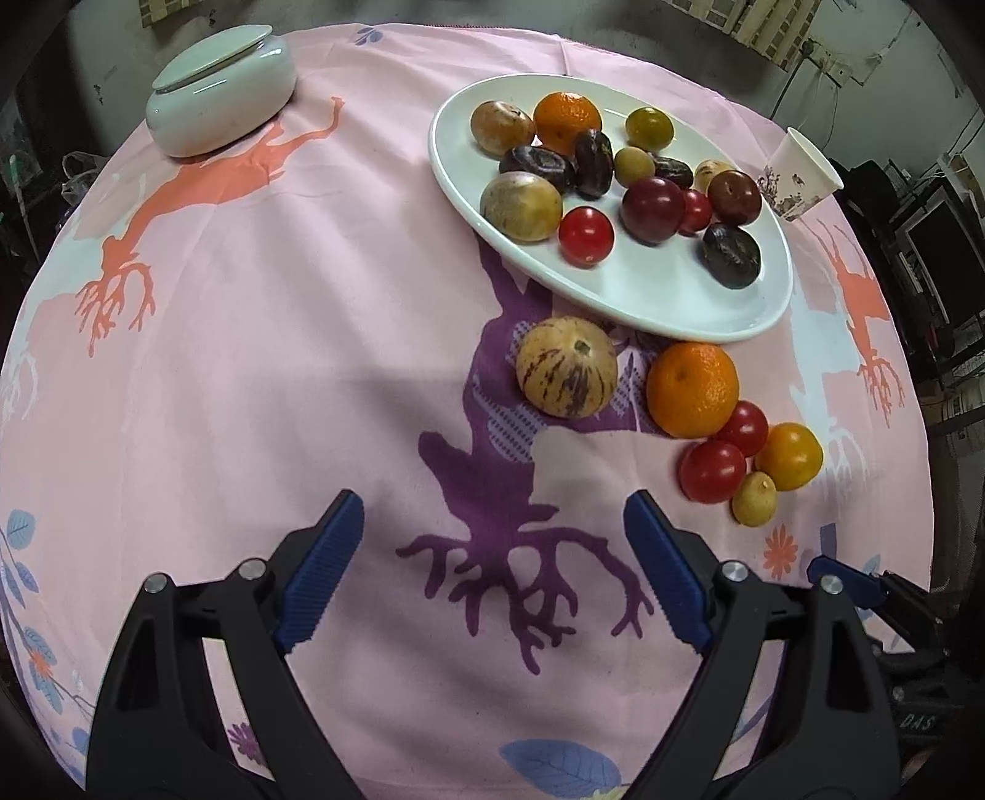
The width of the tan striped round fruit @ [566, 359] is 39 mm.
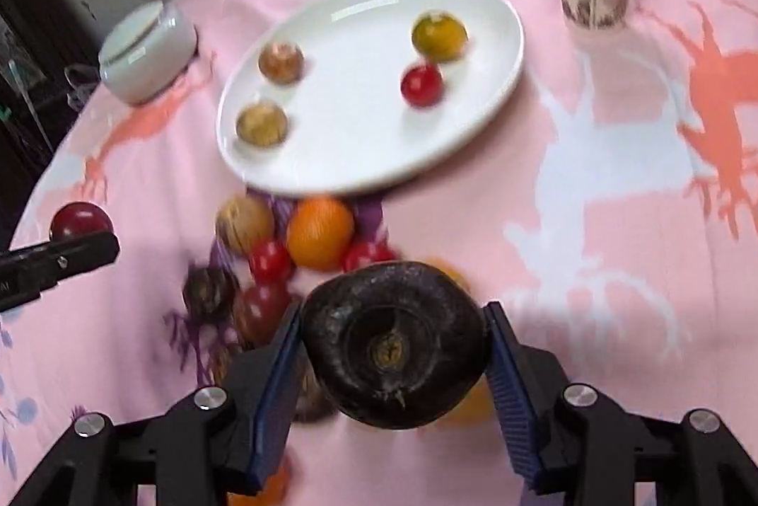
The width of the orange @ [322, 225] is 38 mm.
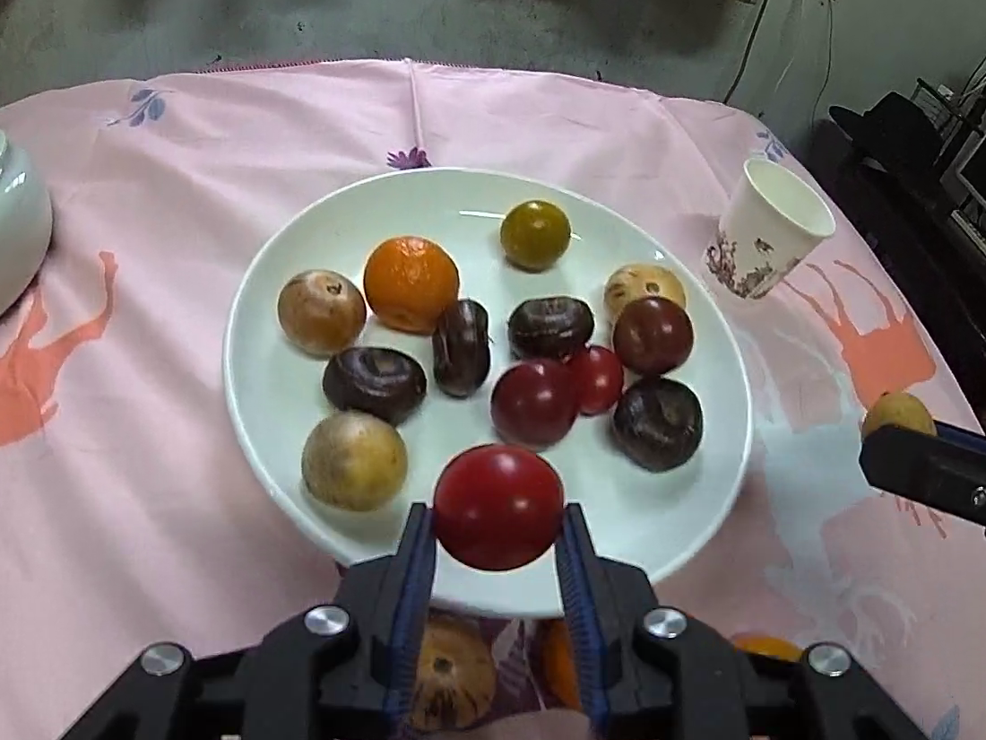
The width of the red tomato @ [495, 498] is 28 mm.
